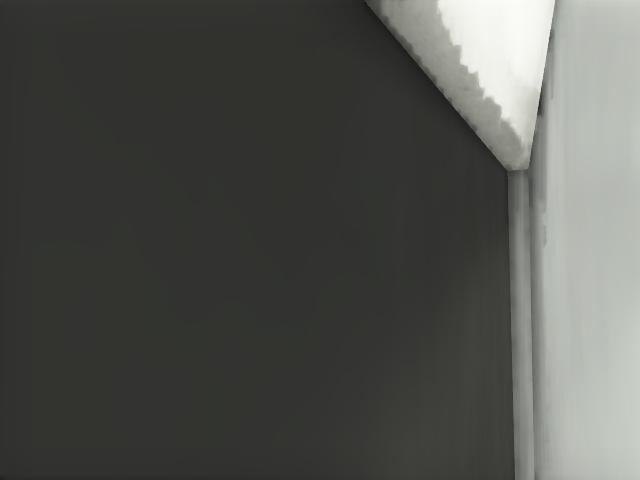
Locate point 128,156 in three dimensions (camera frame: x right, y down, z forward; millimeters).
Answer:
(-44, -19, 92)

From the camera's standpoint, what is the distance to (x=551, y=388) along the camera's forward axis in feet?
1.238

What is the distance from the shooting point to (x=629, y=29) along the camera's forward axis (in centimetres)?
7.9

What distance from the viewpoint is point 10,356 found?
70 mm

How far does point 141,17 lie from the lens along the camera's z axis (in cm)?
9.6

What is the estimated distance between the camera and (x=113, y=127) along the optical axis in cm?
8.9

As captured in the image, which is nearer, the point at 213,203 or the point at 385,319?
the point at 213,203

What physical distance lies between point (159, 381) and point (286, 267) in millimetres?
64

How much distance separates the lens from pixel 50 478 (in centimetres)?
7.6

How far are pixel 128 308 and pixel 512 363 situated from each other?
2536mm

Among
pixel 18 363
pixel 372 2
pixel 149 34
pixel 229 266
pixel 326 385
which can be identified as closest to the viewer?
pixel 18 363

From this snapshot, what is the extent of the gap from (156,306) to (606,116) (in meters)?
0.124

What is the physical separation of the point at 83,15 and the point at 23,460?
8.7cm

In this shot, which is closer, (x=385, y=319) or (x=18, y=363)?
(x=18, y=363)

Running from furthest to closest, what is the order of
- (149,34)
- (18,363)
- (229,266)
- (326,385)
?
(326,385) > (229,266) > (149,34) > (18,363)

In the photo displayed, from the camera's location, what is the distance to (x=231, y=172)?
0.408ft

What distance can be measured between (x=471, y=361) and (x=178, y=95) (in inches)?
25.52

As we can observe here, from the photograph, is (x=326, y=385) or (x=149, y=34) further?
(x=326, y=385)

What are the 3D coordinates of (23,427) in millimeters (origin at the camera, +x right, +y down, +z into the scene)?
(-53, 34, 72)

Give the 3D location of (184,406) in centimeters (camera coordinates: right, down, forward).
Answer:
(-3.6, 4.4, 10.6)

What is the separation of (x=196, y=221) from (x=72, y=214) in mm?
34

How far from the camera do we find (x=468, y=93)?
0.461m

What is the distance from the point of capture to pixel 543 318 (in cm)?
52.9
